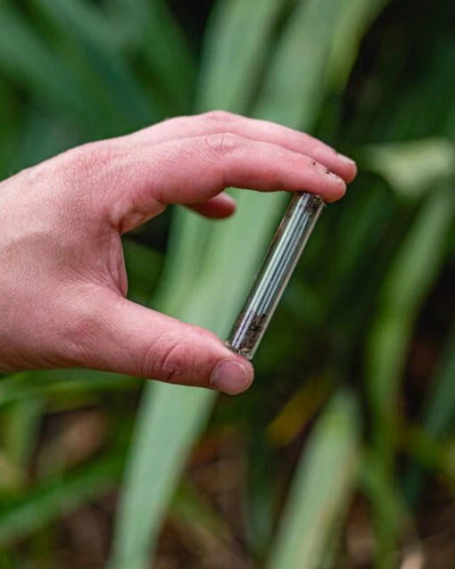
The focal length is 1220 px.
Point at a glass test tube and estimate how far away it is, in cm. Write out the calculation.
Pixel: (276, 273)
Opposite edges: (238, 351), (311, 194)
Size in pixels = √((311 − 238)² + (351 − 194)²) = 173 px
Physical size ≈ 6.0 cm
Depth = focal length × physical size ÷ size in pixels = 1220 × 6.0 ÷ 173 = 42.3 cm
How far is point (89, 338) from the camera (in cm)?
42.2
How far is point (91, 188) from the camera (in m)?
0.43
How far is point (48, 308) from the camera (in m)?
0.42
